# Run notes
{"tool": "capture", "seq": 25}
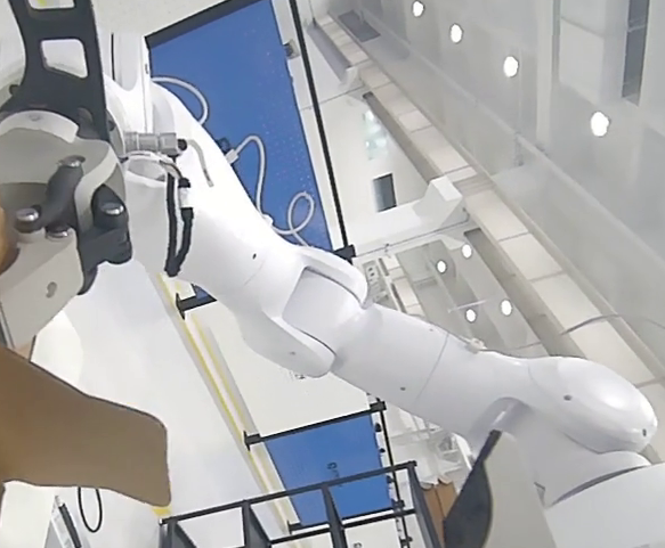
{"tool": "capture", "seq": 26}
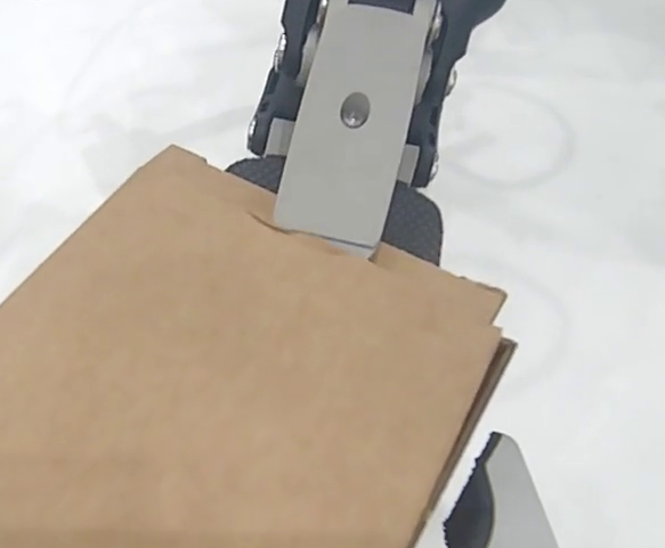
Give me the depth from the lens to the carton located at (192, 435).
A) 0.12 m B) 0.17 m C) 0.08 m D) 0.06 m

C

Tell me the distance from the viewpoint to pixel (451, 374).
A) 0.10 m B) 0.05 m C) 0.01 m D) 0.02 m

A

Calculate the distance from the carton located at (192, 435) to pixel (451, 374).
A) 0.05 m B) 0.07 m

A

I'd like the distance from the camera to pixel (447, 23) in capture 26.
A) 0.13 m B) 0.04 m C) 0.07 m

A

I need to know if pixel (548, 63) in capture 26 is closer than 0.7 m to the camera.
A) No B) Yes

B

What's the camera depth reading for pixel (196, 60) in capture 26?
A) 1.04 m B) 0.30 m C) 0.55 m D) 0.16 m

B

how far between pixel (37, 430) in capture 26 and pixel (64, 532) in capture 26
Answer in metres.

0.02 m

